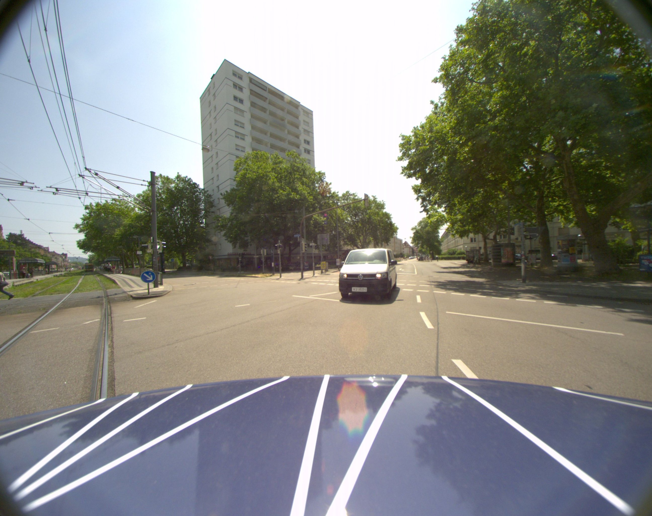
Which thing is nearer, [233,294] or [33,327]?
[33,327]

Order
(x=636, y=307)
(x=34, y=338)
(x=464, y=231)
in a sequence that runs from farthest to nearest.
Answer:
(x=464, y=231) > (x=636, y=307) > (x=34, y=338)

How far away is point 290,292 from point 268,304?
295 cm

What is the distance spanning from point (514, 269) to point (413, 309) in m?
25.4

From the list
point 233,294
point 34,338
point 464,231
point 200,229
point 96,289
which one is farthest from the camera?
point 200,229

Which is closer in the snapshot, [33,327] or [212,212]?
[33,327]

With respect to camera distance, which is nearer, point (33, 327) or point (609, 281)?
point (33, 327)

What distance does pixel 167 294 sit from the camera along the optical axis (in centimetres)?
1213

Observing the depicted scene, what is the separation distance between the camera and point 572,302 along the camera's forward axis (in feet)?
28.1

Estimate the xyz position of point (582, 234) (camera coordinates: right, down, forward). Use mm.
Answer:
(15976, -1613, 14350)

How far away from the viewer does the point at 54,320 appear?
24.7 ft

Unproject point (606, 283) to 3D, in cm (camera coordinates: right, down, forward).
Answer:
(1534, 125, 1256)

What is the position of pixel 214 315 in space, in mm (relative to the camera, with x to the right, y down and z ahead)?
(-3603, 1749, 7307)

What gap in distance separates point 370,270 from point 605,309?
7468mm

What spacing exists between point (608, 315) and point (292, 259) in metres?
57.8

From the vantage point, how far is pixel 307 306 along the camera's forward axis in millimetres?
8087

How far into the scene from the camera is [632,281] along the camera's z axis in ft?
40.3

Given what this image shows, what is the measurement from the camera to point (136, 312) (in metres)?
8.28

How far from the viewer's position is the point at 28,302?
455 inches

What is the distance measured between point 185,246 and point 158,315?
1983 inches

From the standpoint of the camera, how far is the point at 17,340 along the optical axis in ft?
18.5

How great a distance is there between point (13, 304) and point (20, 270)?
119 ft

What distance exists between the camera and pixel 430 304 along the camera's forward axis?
8.19 metres
